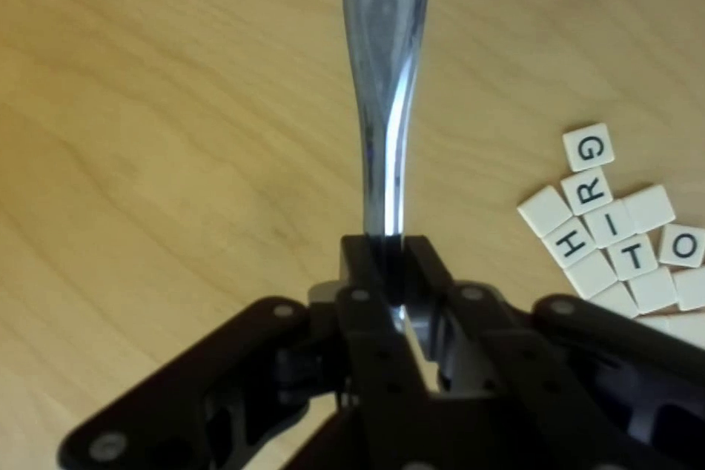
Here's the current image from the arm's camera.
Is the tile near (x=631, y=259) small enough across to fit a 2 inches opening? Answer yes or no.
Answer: yes
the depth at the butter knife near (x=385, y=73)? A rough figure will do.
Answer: 6 inches
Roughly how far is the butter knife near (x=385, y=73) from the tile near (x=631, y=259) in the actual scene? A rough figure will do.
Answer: 7 inches
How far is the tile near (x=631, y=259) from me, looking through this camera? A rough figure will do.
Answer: 10 inches
